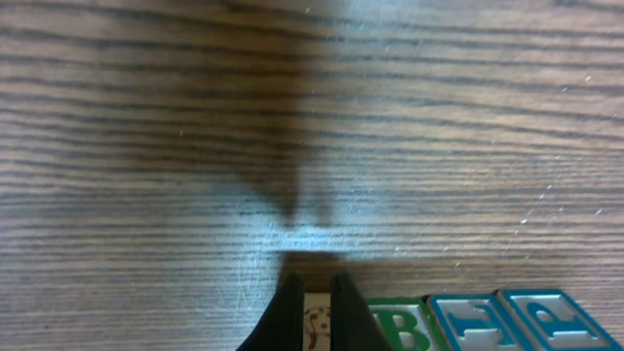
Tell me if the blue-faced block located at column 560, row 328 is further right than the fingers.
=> Yes
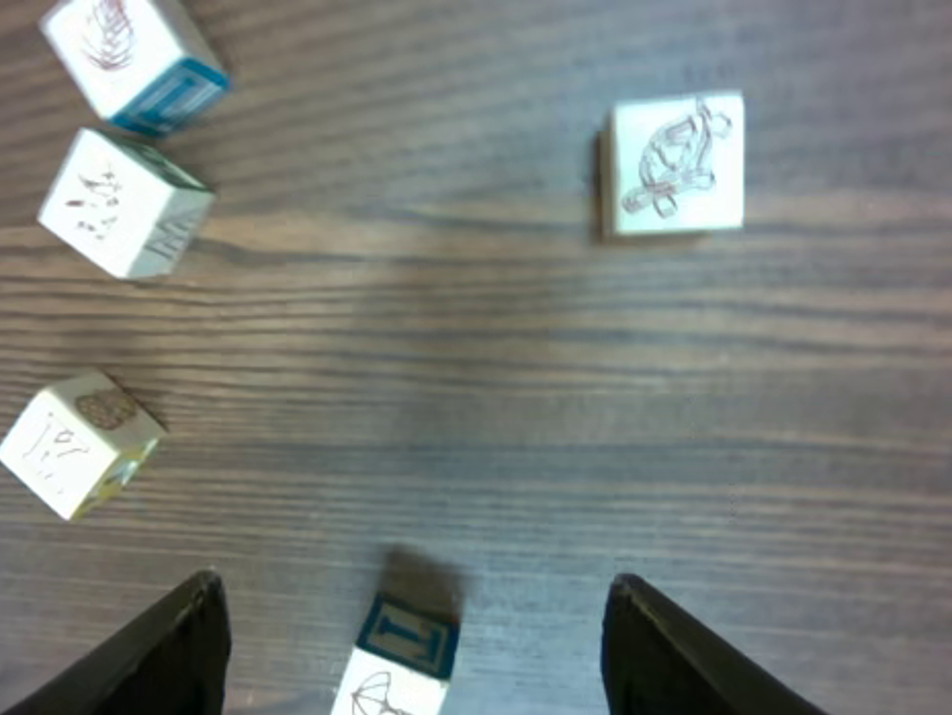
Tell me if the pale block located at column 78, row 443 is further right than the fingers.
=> No
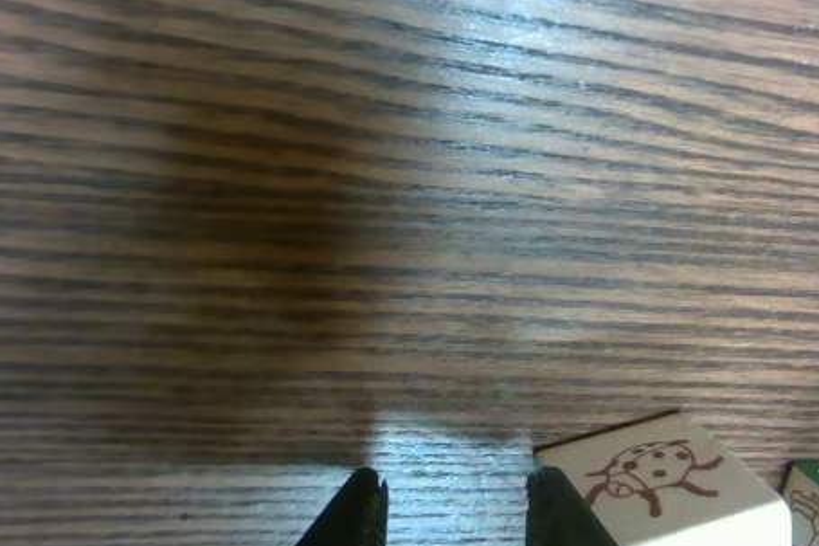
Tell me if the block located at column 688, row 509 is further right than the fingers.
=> Yes
